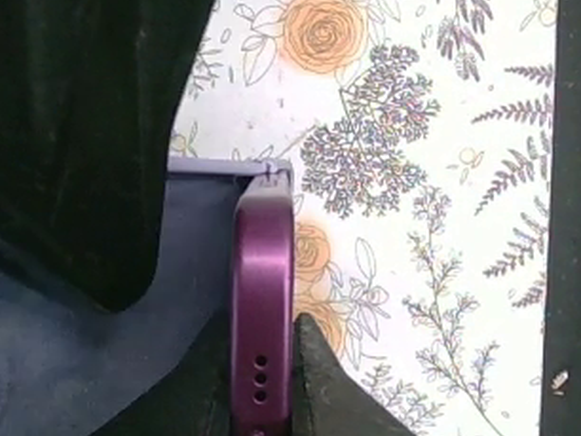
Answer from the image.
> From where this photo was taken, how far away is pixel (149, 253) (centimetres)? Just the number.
12.1
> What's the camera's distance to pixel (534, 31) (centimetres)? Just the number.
34.6
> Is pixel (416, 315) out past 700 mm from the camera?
no
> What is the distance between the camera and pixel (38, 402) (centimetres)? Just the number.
11.7
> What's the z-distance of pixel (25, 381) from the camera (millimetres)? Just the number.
115
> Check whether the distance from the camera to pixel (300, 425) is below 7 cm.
no
